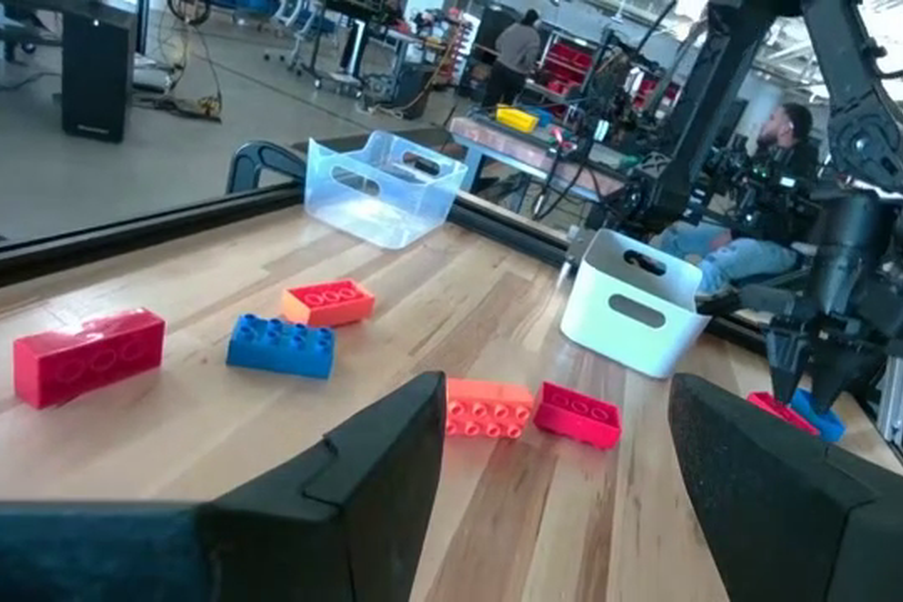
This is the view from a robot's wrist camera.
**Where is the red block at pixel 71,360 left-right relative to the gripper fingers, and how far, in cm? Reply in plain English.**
I need to move sideways to line up with the red block at pixel 71,360, and the move is 23.6 cm to the left.

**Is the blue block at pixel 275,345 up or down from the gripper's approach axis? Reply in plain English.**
To aim directly at the blue block at pixel 275,345, the end effector must shift, in its own frame, down.

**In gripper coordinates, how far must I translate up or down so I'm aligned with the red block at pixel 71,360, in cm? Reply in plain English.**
In the end effector's frame, the vertical correction needed to align with the red block at pixel 71,360 is 6.2 cm down.

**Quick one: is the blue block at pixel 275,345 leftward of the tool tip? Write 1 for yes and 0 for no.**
1

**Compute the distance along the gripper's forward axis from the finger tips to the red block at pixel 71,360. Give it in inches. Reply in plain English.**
The remaining forward travel before the fingers are even with the red block at pixel 71,360 is 5.8 in.

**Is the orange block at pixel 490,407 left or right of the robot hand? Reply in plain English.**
The lateral correction needed for the orange block at pixel 490,407 is to the left.

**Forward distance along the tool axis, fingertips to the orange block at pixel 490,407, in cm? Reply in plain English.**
In the gripper's forward direction, the gap from the tips to the orange block at pixel 490,407 measures 22.1 cm.

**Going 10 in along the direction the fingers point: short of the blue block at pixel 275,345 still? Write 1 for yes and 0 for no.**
0

